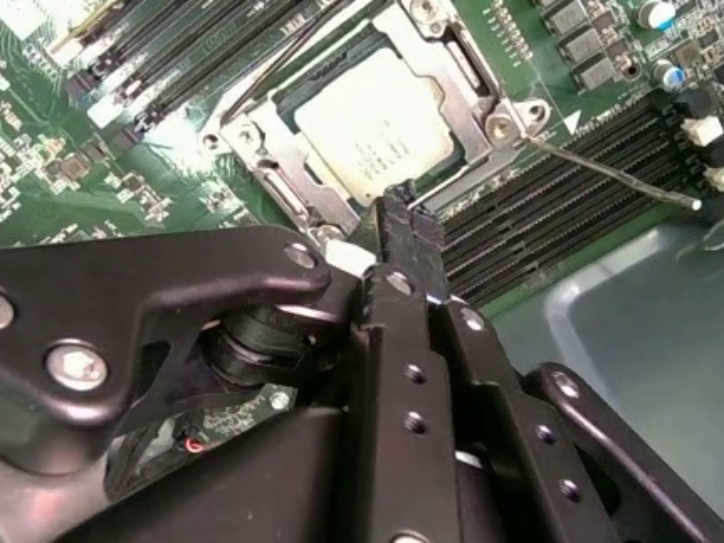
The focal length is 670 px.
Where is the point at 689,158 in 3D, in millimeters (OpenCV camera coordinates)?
(107, -37, 218)

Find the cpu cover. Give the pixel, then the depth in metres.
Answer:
(472,63), 0.212 metres

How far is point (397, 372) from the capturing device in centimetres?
9.3

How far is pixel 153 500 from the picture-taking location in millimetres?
65

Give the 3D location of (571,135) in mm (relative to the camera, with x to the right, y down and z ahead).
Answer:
(71, -46, 227)

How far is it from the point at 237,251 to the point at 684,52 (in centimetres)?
17.5

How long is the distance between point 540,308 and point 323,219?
0.292 ft

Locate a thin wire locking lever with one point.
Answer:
[619,173]

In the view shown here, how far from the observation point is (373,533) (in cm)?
6.4

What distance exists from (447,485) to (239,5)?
6.69 inches

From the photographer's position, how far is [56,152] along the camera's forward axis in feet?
0.740

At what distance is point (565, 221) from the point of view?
240 millimetres

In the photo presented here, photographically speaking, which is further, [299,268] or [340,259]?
[340,259]

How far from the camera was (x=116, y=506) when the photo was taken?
0.064 metres

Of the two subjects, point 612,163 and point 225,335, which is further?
point 612,163

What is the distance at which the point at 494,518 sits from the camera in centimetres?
8.5

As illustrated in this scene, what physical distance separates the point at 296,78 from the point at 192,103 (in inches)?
1.42

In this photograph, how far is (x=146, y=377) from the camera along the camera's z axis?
9.5cm

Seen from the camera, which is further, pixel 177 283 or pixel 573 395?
pixel 573 395
